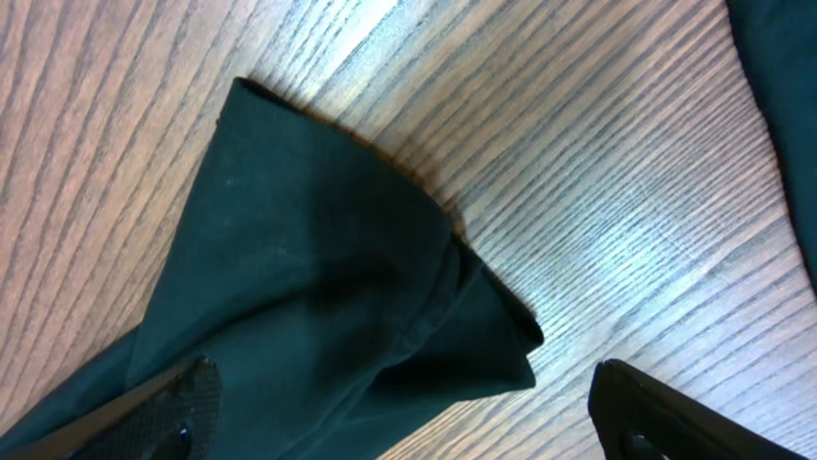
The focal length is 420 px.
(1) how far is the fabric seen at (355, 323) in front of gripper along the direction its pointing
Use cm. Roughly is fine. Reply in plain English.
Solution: For the fingertips to be even with the fabric seen at (355, 323), the arm must advance 8 centimetres.
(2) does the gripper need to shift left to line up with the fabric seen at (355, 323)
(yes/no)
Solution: yes
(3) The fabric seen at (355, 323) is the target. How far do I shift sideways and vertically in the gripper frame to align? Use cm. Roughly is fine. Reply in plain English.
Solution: Aligning the claw with the fabric seen at (355, 323) in gripper coordinates takes 2 centimetres to the left and 4 centimetres down.
